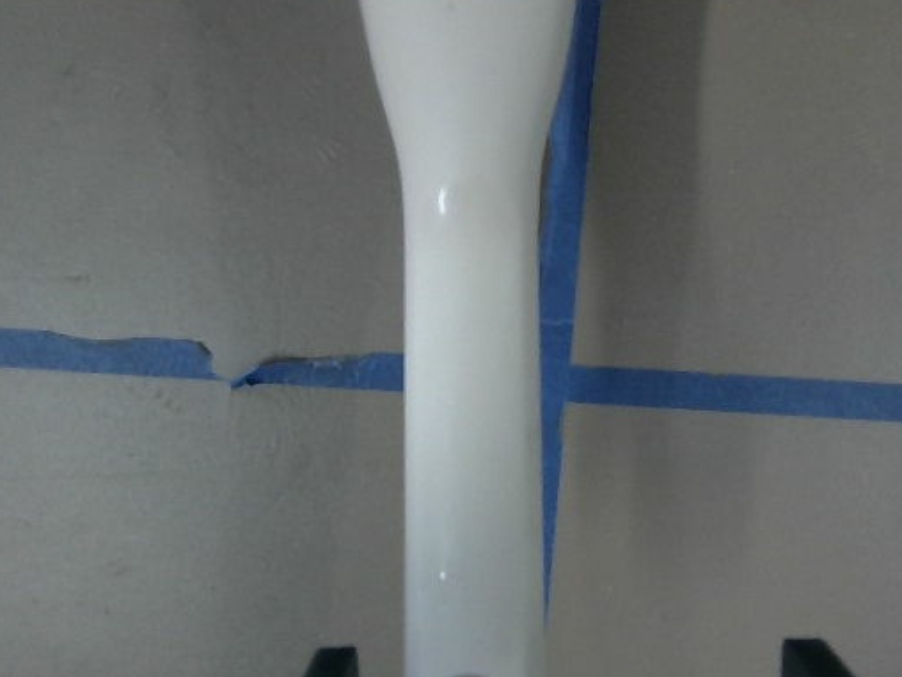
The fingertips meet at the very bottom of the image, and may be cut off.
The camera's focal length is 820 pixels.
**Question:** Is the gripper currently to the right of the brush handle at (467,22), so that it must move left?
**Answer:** Yes.

